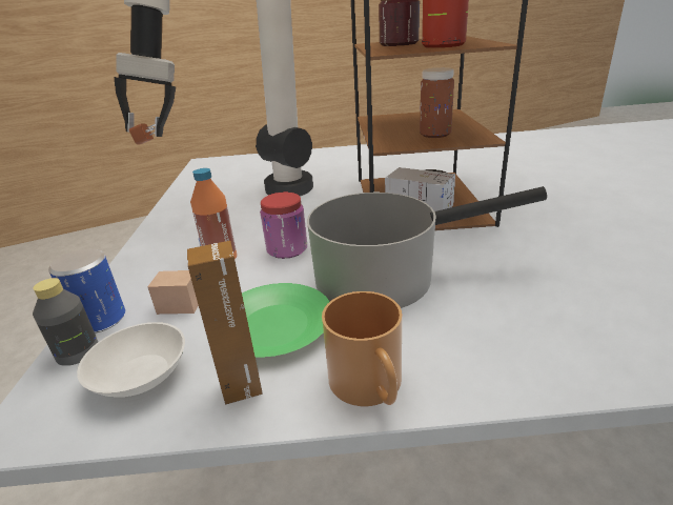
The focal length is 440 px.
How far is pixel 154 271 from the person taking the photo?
31.77 inches

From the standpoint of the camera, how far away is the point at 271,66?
3.168ft

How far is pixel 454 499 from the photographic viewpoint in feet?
3.983

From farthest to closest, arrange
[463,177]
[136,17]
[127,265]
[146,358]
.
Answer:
[463,177] → [127,265] → [136,17] → [146,358]

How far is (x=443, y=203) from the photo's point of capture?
895 millimetres

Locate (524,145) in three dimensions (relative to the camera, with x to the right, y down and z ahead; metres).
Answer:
(0.572, -0.325, 1.330)

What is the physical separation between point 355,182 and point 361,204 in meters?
0.384

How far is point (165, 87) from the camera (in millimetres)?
787

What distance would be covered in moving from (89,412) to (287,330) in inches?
10.23

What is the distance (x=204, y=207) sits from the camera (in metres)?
0.754

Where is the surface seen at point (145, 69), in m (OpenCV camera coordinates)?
(-0.339, -0.324, 0.776)

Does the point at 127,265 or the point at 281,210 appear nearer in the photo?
the point at 281,210

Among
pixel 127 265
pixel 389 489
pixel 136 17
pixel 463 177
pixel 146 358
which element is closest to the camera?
pixel 146 358

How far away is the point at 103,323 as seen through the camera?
652 millimetres

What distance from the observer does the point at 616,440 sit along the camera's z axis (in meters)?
1.339

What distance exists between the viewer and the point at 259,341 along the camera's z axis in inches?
23.98

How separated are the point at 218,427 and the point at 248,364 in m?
0.076

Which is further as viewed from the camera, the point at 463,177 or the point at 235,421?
the point at 463,177

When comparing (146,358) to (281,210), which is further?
(281,210)

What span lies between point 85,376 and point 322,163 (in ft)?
3.013

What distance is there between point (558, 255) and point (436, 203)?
0.251 metres

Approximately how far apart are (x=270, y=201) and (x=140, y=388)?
0.393 metres

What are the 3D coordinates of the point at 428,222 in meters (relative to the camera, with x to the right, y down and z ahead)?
(0.149, -0.049, 0.709)
